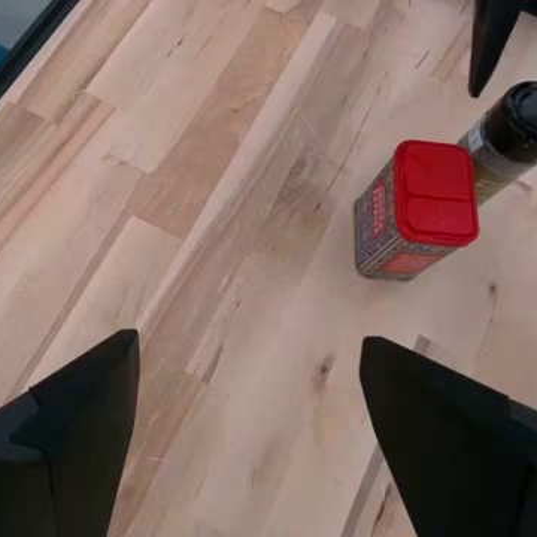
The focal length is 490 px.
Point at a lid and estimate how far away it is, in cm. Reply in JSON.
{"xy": [436, 208], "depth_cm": 28.0}
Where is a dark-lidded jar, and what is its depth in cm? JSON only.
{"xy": [525, 127], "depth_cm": 27.4}
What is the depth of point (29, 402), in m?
0.07
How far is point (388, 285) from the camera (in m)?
0.35
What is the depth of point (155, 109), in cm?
38.5
